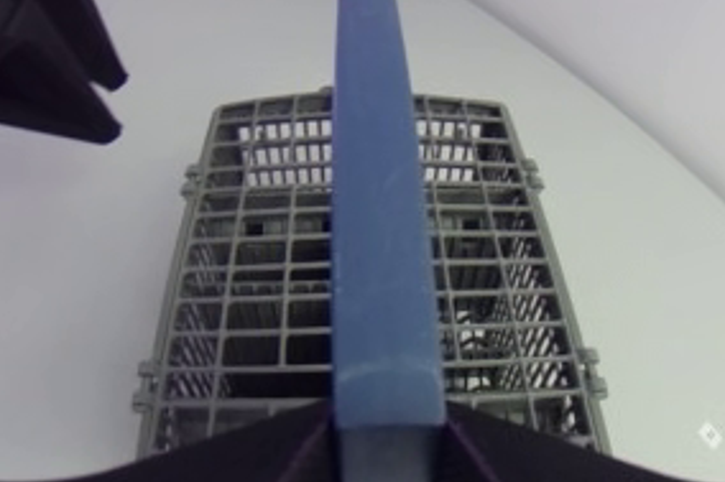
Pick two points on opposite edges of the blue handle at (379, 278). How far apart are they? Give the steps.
True size ≈ 1.7 cm
Edge pixels: (333, 279), (433, 278)
Size in pixels = √((433 − 333)² + (279 − 278)²) = 100 px
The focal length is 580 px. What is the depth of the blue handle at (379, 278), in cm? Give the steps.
Depth = focal length × true size / size in pixels = 580 × 1.7 / 100 = 9.9 cm
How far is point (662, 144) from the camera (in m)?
0.595
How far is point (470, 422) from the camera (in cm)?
8.3
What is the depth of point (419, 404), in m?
0.087
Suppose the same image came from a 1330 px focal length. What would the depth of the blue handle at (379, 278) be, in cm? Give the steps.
Depth = focal length × true size / size in pixels = 1330 × 1.7 / 100 = 22.6 cm
